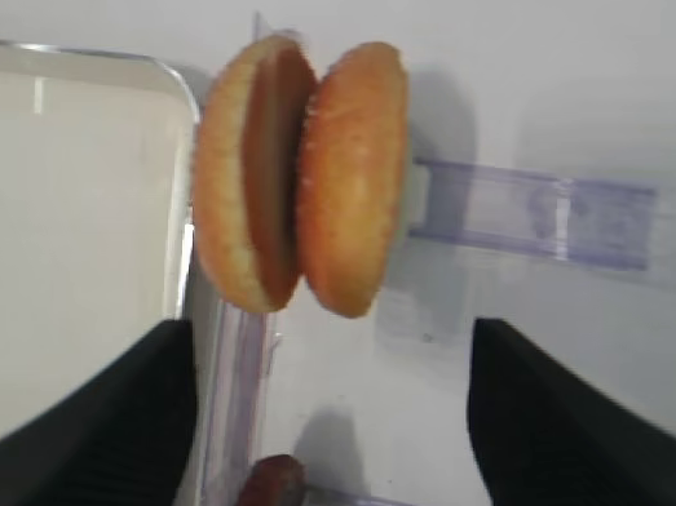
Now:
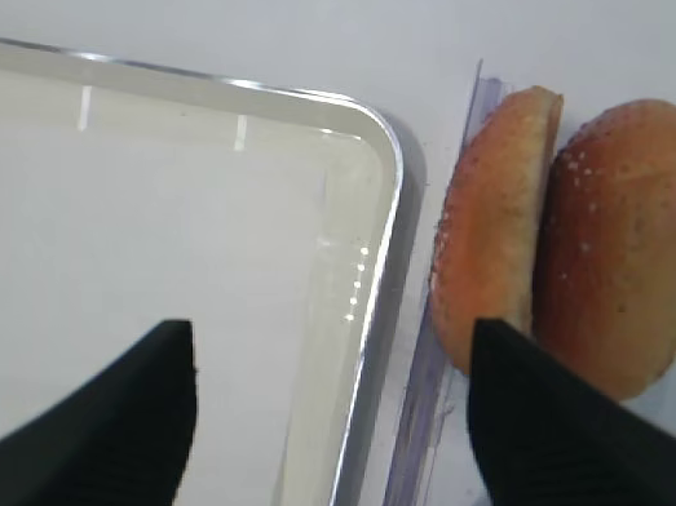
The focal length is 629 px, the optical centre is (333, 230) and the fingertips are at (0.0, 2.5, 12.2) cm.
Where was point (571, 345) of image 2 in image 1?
[307, 269]
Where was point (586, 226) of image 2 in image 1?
[306, 163]
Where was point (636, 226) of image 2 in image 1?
[336, 159]
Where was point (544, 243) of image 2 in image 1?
[293, 181]
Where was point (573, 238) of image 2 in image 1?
[301, 173]
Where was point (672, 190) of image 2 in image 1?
[363, 124]
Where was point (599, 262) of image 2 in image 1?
[315, 194]
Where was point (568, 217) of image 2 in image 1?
[300, 154]
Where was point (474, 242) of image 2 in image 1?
[199, 183]
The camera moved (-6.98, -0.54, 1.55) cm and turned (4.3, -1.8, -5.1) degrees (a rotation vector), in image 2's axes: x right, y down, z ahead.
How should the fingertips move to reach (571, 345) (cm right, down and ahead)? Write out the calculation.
In image 1: (307, 269)
Lens distortion: small
Without the rotation = (307, 269) rotated by (-4.3, 1.8, 5.1) degrees = (321, 315)
Shift in x = 321 - 571 = -250 px
Pixels from centre = 321 - 333 = -12 px
Depth = (focal length * move right - pixels from centre * move ahead) / shift = (629 * (-6.98) - (-12) * 1.55) / (-250) = (-4390.42 - (-18.6)) / (-250) = -4371.82 / (-250) = 17.5 cm
Right of the camera = (x - centre x) * depth / focal length = (571 - 333) * 17.5 / 629 = 6.6 cm
Down from the camera = (y - centre y) * depth / focal length = (345 - 230) * 17.5 / 629 = 3.2 cm
From the fingertips = (right, down, depth) - fingertips = (6.6, 3.2, 17.5) - (0.0, 2.5, 12.2) = (6.6, 0.7, 5.3) cm
Between the fingers? no
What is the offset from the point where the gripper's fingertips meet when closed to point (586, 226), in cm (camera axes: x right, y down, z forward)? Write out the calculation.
In image 1: (306, 163)
Lens distortion: small
Without the rotation = (306, 163) rotated by (-4.3, 1.8, 5.1) degrees = (330, 209)
Shift in x = 330 - 586 = -256 px
Pixels from centre = 330 - 333 = -3 px
Depth = (focal length * move right - pixels from centre * move ahead) / shift = (629 * (-6.98) - (-3) * 1.55) / (-256) = (-4390.42 - (-4.65)) / (-256) = -4385.77 / (-256) = 17.1 cm
Right of the camera = (x - centre x) * depth / focal length = (586 - 333) * 17.1 / 629 = 6.9 cm
Down from the camera = (y - centre y) * depth / focal length = (226 - 230) * 17.1 / 629 = -0.1 cm
From the fingertips = (right, down, depth) - fingertips = (6.9, -0.1, 17.1) - (0.0, 2.5, 12.2) = (6.9, -2.6, 4.9) cm
Between the fingers? no
